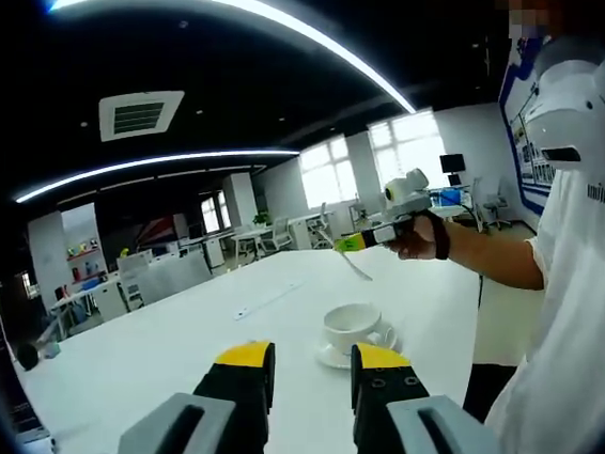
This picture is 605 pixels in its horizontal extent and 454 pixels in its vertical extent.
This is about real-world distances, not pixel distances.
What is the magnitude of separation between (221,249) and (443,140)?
19.451ft

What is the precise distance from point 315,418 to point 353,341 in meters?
0.133

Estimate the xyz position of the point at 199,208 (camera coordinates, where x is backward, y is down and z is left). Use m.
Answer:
(-5.623, -0.520, 2.766)

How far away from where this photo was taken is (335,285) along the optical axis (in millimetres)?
699

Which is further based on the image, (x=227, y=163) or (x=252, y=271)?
(x=227, y=163)

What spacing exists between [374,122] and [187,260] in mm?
4776

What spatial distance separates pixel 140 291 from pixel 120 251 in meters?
4.550

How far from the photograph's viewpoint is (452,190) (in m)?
1.978

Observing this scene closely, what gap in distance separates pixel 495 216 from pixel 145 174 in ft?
23.619

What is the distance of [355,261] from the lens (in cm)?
90.4

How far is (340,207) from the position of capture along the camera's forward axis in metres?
5.745

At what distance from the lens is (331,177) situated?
578.2 cm

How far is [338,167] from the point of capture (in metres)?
5.583

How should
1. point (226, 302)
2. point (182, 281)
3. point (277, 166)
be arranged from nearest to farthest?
point (226, 302)
point (182, 281)
point (277, 166)

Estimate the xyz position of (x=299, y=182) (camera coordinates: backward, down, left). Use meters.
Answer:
(-6.281, -1.261, 0.076)

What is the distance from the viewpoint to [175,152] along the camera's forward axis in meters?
3.532

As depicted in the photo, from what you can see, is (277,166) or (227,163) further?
(277,166)

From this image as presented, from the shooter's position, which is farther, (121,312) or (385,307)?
(121,312)

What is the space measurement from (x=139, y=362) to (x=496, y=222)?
4838 millimetres

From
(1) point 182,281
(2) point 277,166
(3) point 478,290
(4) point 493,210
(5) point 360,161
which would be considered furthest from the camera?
(2) point 277,166

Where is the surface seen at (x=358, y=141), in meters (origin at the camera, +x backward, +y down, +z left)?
(-5.006, -2.051, -1.319)

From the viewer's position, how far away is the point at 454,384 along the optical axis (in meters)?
0.197

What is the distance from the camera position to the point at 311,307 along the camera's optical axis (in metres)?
0.579
